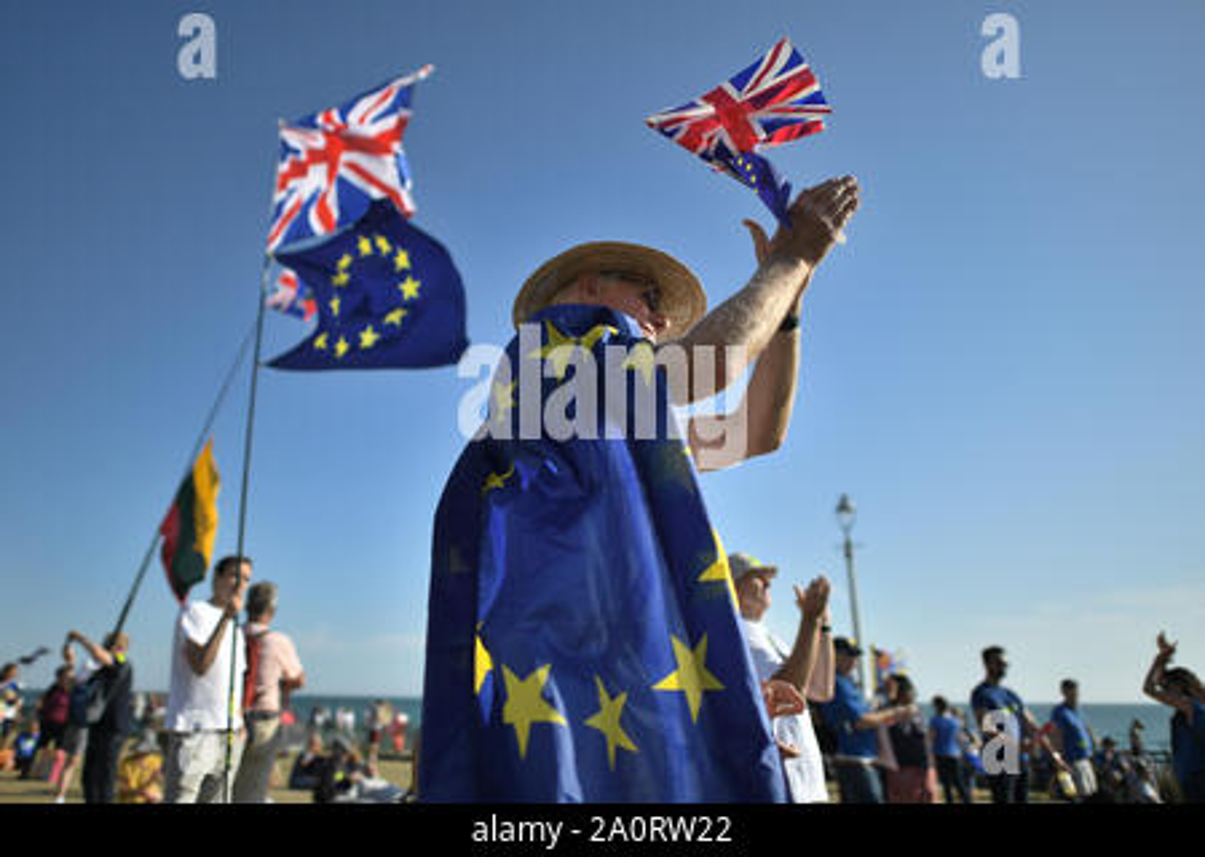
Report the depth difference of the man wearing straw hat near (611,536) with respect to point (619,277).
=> about -1.8 feet
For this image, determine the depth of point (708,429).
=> about 8.6 feet
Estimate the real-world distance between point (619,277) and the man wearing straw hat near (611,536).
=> about 2.7 feet
